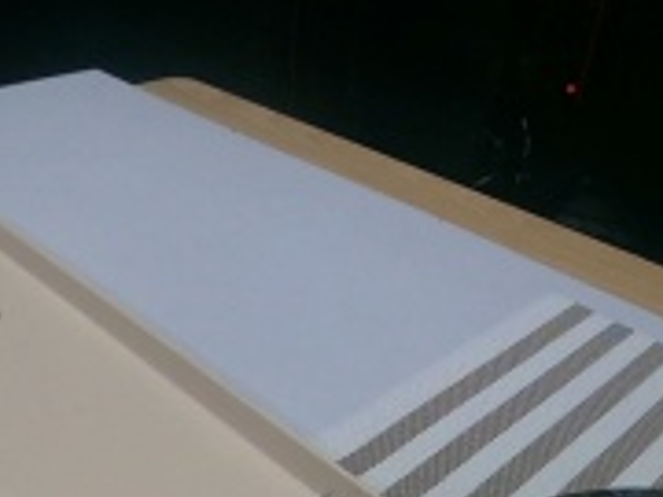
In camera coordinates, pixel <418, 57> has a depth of 165.1 cm.
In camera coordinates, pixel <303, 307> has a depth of 41.7 cm.
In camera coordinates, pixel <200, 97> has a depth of 75.1 cm.
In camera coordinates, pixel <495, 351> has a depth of 39.8 cm.
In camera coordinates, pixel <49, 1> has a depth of 85.3 cm.
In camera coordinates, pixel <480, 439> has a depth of 33.7 cm.
